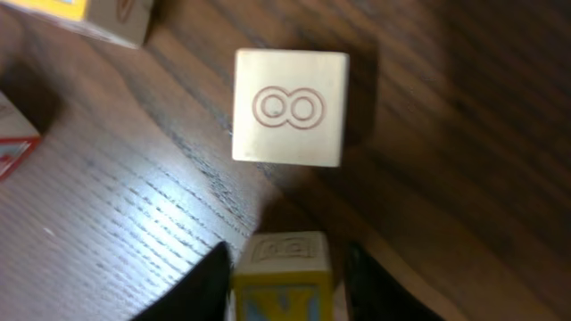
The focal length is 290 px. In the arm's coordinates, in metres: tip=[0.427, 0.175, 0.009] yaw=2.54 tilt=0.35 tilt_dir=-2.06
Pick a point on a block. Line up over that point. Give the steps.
Block: pixel (290, 90)
Where the gripper would land: (282, 265)
Offset right in the picture ~ 0.003 m
Offset up in the picture ~ 0.056 m
Picture right, in the arm's axes = (cos(yaw), sin(yaw)) = (cos(2.54), sin(2.54)) = (-0.824, 0.566)
Picture up, in the arm's axes = (-sin(yaw), cos(yaw)) = (-0.566, -0.824)
Move = offset right * picture right + offset up * picture up = 0.003 * (-0.824, 0.566) + 0.056 * (-0.566, -0.824) = (-0.034, -0.044) m
Target = tip + move = (0.427, 0.175) + (-0.034, -0.044) = (0.393, 0.131) m
Distance to move = sqrt((-0.034)**2 + (-0.044)**2) = 0.056 m
Lined up before moving (within 0.02 m)? 0.056 >= 0.02, so no
